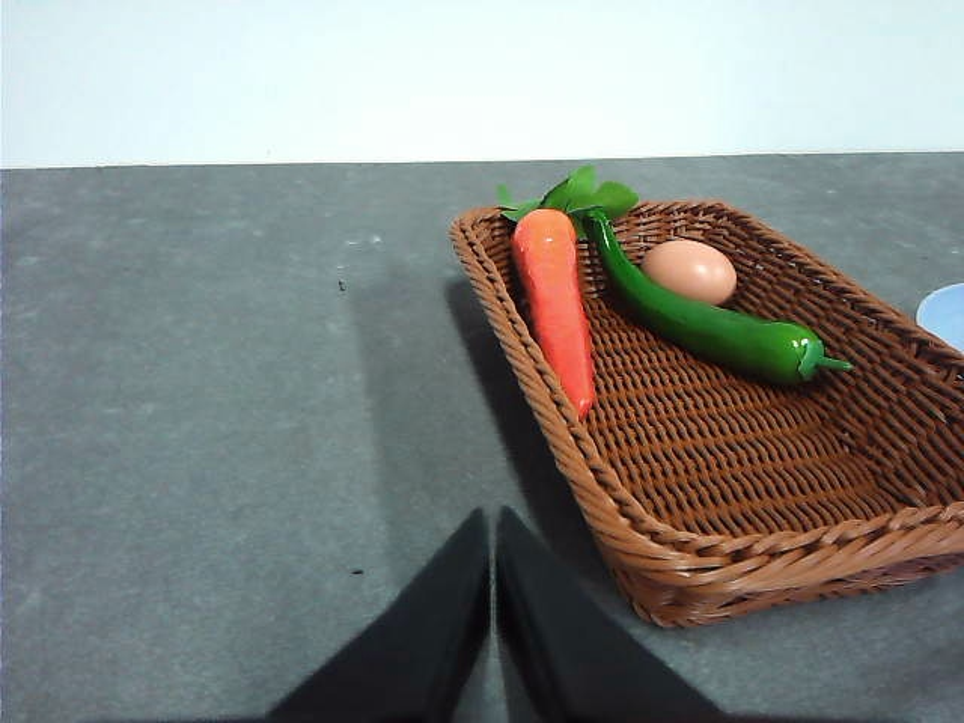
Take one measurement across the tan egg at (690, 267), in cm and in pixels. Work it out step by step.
True span ≈ 5.8 cm
Edge pixels: (647, 251), (736, 286)
Span in the image = sqrt((736 - 647)^2 + (286 - 251)^2) = 96 px
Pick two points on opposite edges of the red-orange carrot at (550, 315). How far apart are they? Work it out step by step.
True span ≈ 2.8 cm
Edge pixels: (532, 318), (583, 310)
Span in the image = sqrt((583 - 532)^2 + (318 - 310)^2) = 52 px
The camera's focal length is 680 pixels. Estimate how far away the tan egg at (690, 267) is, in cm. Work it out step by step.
Depth = focal length * true span / span in the image = 680 * 5.8 / 96 = 41.1 cm
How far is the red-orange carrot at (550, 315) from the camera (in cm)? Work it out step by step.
Depth = focal length * true span / span in the image = 680 * 2.8 / 52 = 36.6 cm
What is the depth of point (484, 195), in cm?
65.2
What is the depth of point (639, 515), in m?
0.208
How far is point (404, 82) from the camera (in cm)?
68.8
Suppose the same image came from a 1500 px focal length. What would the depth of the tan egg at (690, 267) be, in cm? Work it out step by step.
Depth = focal length * true span / span in the image = 1500 * 5.8 / 96 = 90.6 cm
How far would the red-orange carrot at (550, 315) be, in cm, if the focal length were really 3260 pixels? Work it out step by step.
Depth = focal length * true span / span in the image = 3260 * 2.8 / 52 = 175.5 cm
